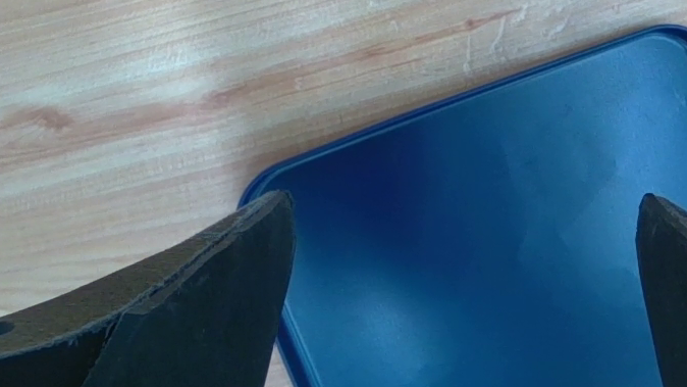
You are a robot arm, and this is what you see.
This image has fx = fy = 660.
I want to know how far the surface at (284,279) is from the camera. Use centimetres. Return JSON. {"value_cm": 15.0}
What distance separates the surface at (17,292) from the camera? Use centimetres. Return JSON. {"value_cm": 25.9}
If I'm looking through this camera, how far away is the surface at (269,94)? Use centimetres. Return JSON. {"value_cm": 24.1}
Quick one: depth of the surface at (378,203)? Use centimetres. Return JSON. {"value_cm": 24.7}
